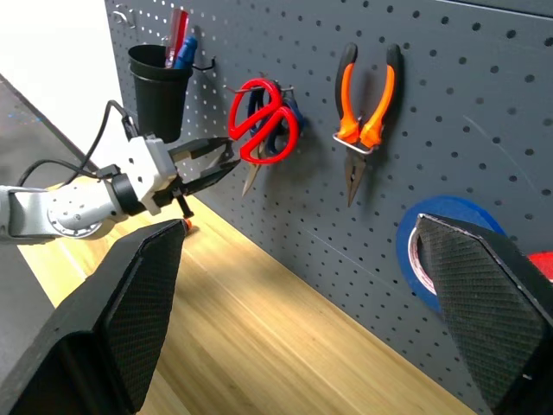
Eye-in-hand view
Estimate depth: pixel x=339, y=289. Give it in centimetres. Reply in plain English.
Maybe 48.4 centimeters.
What depth would a depth sensor at the camera report for pixel x=47, y=210 (centimetres)? Reply in plain English.
Estimated at 34.4 centimeters.
Looking at this photo, is pixel x=486, y=216 or pixel x=266, y=256 farther from where the picture was taken? Reply in plain English.
I'd go with pixel x=266, y=256.
Less than 70 centimeters between the lens and pixel x=299, y=252? Reply YES or NO.
YES
